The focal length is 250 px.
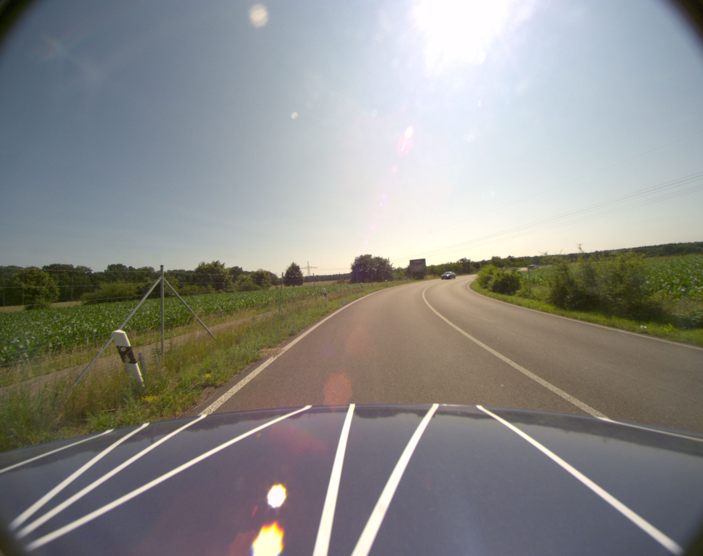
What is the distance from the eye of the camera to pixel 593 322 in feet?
26.6

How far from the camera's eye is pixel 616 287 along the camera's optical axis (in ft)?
30.5

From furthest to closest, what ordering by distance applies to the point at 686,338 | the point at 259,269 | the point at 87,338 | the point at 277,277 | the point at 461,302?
the point at 277,277 → the point at 259,269 → the point at 461,302 → the point at 87,338 → the point at 686,338

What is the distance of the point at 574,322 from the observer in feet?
28.4

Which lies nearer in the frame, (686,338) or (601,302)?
(686,338)

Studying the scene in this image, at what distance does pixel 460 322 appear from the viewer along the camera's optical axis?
890 cm

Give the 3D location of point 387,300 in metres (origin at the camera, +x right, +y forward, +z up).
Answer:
(2.25, 16.03, -1.31)

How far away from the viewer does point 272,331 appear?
775cm

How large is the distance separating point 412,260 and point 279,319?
152 feet

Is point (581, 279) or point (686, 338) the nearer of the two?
point (686, 338)

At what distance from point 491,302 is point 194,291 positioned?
1896 inches

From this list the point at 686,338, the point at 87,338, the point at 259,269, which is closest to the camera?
the point at 686,338

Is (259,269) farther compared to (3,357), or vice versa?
(259,269)

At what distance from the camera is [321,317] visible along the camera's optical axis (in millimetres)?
10067

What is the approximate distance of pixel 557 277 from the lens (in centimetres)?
1150

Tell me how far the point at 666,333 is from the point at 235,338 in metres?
11.0

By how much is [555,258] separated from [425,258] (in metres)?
39.2

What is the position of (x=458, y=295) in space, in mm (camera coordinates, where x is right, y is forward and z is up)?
(8082, 18942, -1121)

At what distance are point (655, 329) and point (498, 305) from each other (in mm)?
6160

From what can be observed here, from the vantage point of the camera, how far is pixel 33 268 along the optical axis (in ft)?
143

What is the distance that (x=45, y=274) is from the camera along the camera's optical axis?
43.7m

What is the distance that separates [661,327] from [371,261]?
231ft

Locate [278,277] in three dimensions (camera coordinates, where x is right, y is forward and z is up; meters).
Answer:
(-21.63, 71.75, 1.06)
